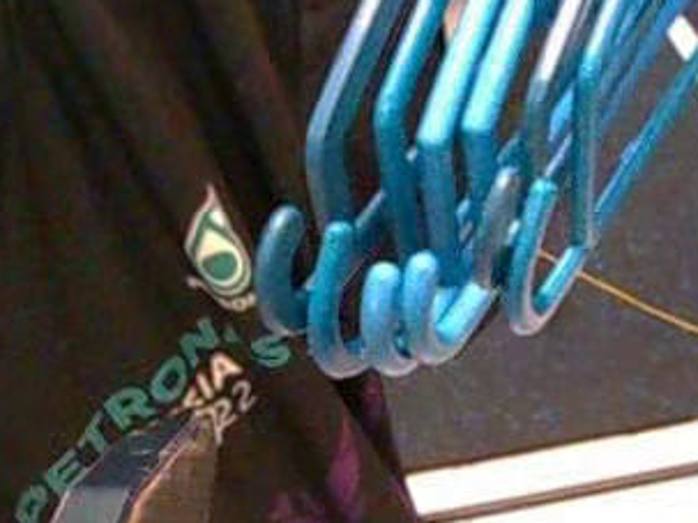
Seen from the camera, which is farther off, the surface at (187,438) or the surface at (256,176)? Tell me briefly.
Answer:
The surface at (256,176).
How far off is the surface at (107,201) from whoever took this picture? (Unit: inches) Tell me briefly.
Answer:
The depth is 13.3 in.
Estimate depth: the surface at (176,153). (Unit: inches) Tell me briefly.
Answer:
That's 12.8 in.
